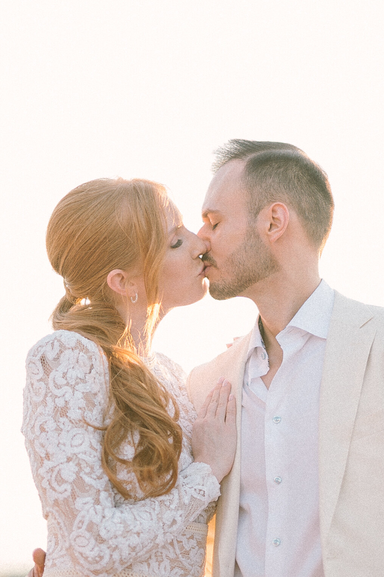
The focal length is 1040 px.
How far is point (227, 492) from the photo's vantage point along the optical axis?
7.39ft

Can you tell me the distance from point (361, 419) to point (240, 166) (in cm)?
75

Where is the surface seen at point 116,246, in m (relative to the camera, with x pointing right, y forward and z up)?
(-0.17, 2.33, 0.09)

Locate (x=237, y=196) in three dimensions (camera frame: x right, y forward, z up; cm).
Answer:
(11, 253, 22)

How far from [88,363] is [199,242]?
1.72ft

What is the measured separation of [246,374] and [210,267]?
29cm

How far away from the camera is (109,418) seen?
83.5 inches

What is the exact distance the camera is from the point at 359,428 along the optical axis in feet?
7.02

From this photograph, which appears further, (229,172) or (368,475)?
(229,172)

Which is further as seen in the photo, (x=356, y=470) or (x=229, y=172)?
(x=229, y=172)

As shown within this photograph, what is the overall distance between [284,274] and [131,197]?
41cm

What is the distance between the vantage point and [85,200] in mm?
2356

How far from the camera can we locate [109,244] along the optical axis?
2325 mm

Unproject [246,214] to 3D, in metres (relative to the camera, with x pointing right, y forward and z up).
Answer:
(0.13, 2.51, 0.18)

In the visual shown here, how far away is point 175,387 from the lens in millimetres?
2446

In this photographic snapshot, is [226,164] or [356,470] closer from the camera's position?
[356,470]

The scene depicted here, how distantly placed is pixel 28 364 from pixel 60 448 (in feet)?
0.63

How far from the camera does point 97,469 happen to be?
6.68ft

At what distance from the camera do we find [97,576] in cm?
202

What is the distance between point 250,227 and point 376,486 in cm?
71

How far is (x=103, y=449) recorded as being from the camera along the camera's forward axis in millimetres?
2084
